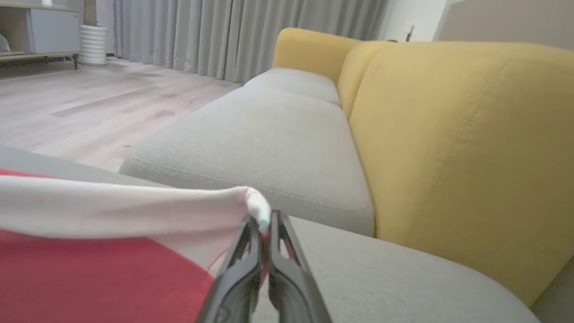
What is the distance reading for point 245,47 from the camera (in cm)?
368.1

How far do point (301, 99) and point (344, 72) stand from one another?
1028mm

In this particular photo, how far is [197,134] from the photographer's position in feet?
2.427

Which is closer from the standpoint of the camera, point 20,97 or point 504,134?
point 504,134

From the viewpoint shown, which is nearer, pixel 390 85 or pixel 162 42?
pixel 390 85

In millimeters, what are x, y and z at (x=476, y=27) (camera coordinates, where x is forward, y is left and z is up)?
(1239, -701, 495)

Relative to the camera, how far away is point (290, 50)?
2808 millimetres

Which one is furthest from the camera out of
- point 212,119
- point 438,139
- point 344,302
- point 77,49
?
point 77,49

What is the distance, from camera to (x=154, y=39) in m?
3.731

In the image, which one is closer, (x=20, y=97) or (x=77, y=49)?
(x=20, y=97)

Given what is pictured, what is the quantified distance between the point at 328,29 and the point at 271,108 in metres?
2.784

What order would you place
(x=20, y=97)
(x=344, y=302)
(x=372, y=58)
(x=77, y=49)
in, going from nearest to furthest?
(x=344, y=302) → (x=372, y=58) → (x=20, y=97) → (x=77, y=49)

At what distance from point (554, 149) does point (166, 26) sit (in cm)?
399.1

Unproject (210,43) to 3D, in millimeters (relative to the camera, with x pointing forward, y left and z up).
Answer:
(3698, 899, 1372)

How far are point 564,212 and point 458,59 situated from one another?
0.314 m

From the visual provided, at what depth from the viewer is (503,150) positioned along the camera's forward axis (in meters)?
0.488

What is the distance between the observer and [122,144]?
1488 millimetres

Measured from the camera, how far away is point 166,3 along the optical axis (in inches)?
141.65

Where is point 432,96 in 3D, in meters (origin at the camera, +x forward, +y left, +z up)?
(0.610, -0.269, 0.119)

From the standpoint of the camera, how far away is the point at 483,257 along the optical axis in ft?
1.795

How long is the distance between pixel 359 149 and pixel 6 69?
9.629 feet

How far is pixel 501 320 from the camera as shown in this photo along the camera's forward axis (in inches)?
14.07

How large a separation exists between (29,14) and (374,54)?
2.460 m
